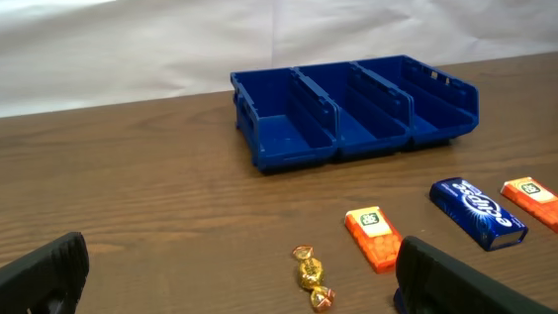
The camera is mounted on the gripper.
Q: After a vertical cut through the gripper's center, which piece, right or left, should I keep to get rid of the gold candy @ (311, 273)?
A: left
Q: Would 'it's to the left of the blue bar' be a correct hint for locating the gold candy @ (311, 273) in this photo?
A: yes
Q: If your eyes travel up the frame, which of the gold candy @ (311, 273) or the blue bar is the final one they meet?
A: the blue bar
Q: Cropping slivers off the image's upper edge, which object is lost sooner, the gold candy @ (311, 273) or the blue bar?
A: the blue bar
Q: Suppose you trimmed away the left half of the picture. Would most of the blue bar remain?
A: yes
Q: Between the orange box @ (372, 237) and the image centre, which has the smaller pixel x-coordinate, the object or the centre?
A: the centre
